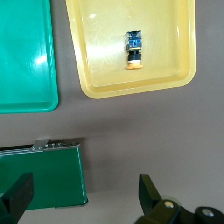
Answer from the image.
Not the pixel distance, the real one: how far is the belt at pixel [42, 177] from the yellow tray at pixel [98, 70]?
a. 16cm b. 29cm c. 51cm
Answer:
b.
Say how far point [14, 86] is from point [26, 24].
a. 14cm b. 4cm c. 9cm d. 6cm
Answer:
a.
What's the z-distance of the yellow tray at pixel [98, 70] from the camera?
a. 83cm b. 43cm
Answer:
b.
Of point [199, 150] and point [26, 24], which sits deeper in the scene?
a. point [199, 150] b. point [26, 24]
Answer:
a.
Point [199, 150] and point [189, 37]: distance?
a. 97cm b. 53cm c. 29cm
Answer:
c.
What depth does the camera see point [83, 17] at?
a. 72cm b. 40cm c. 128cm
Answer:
b.
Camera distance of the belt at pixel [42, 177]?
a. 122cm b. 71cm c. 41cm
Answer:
c.
